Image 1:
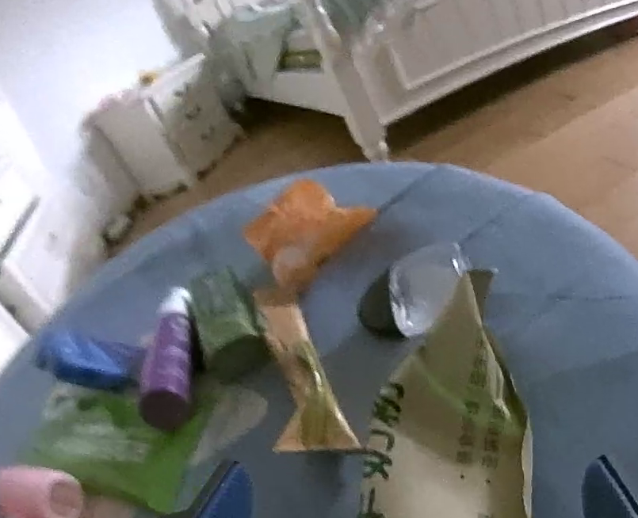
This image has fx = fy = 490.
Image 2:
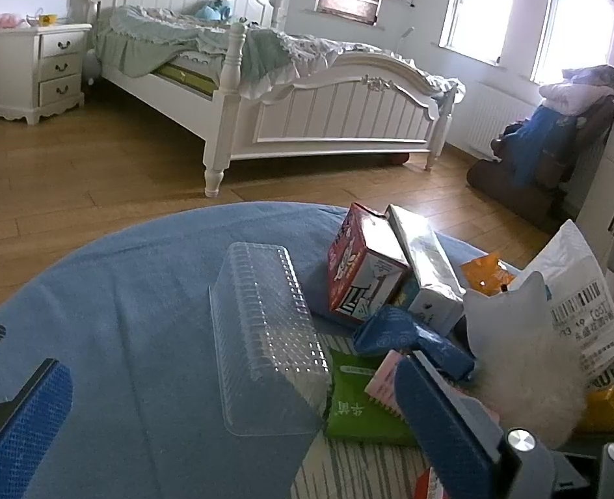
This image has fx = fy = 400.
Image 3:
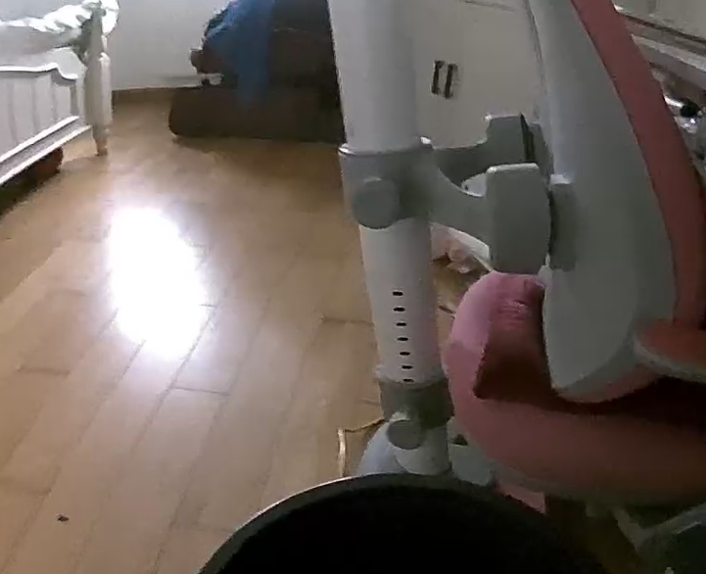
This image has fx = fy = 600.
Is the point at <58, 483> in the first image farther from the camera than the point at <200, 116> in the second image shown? No
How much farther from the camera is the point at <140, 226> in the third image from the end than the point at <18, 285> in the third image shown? 104.9 centimeters
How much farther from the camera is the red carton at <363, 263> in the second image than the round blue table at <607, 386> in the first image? 10.9 centimeters
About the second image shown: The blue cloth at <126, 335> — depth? About 20.2 centimeters
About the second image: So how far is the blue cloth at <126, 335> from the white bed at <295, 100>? About 164.1 centimeters
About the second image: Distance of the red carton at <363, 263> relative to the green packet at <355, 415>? About 9.0 centimeters
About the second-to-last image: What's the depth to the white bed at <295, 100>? About 168.3 centimeters
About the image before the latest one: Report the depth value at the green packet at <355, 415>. About 19.2 centimeters
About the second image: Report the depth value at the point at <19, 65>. About 170.3 centimeters
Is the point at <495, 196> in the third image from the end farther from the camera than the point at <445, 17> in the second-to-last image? No
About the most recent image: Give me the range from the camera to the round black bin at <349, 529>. About 39.3 centimeters
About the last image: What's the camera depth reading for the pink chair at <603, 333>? About 46.2 centimeters
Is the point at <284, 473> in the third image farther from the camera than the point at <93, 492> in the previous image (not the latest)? Yes
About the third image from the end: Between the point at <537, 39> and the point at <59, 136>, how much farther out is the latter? About 72.1 centimeters
